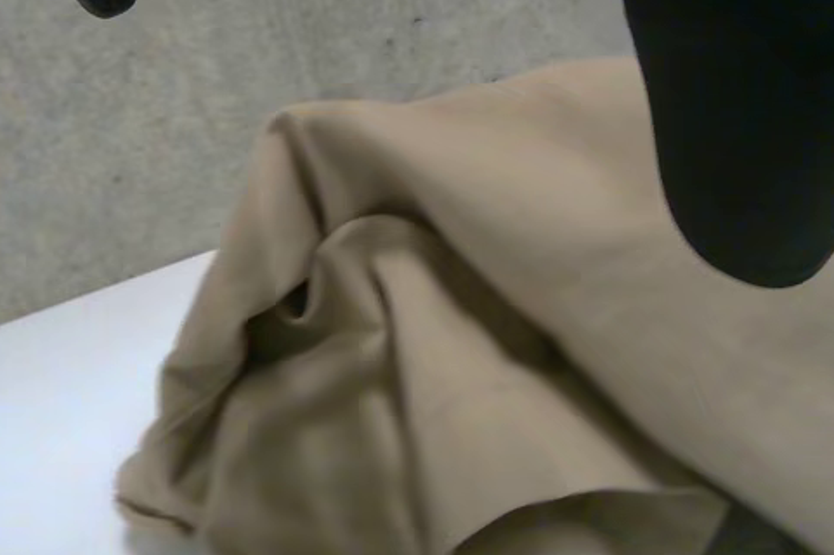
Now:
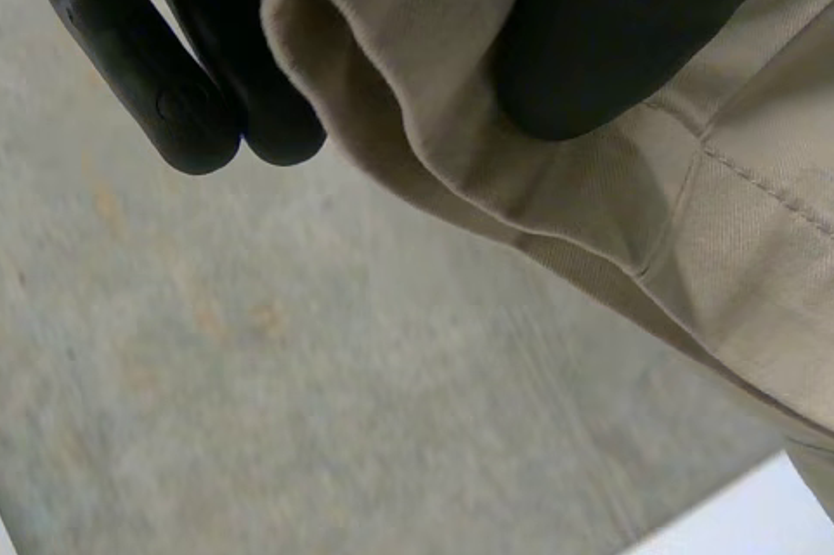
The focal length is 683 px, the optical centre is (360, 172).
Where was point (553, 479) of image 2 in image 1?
[262, 127]
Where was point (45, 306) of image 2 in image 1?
out of view
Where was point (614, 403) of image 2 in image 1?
[344, 64]
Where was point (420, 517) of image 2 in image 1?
[105, 134]
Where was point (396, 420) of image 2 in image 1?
[93, 23]
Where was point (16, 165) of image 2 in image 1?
out of view
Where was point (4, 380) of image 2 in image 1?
out of view
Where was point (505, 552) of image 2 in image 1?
[195, 188]
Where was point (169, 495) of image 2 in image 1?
out of view
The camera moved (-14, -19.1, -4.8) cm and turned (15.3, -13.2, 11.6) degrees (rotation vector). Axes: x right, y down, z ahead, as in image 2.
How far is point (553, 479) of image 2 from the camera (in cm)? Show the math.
Same point in image 1: (262, 127)
Lens distortion: small
With the camera's turn undone = (262, 127) rotated by (-15.3, 13.2, -11.6) degrees = (431, 316)
Parallax in y = 316 - 479 = -163 px
Pixels from centre = 316 - 172 = 144 px
Depth = (focal length * move down - pixels from centre * move ahead) / parallax = (683 * (-19.1) - 144 * (-4.8)) / (-163) = (-13045.3 - (-691.2)) / (-163) = -12354.1 / (-163) = 75.8 cm
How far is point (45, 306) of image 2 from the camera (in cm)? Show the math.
Same point in image 1: out of view, so can't triangulate
Depth ≈ 70.5 cm
